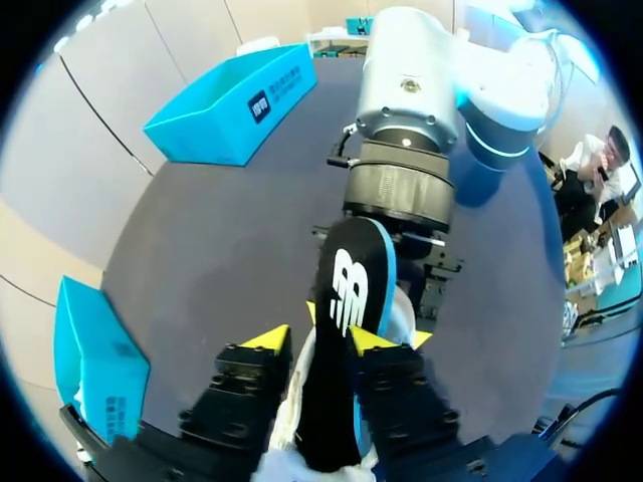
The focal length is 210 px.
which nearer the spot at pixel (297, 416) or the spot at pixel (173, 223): the spot at pixel (297, 416)
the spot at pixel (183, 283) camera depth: 29 centimeters
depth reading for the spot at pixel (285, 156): 36 centimeters
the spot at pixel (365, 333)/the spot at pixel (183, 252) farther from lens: the spot at pixel (183, 252)
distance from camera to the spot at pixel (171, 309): 27 centimeters
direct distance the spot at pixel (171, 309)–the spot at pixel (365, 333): 32 centimeters
